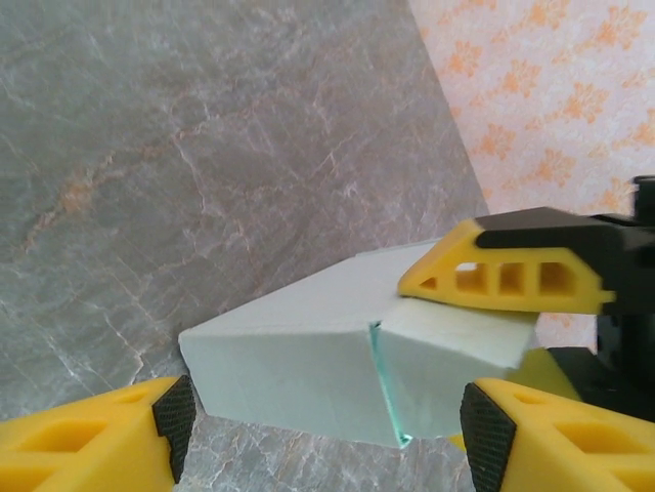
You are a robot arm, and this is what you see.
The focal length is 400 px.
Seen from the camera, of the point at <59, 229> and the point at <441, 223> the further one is the point at <441, 223>.
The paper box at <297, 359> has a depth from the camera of 139 mm.
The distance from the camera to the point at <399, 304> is 138 mm.
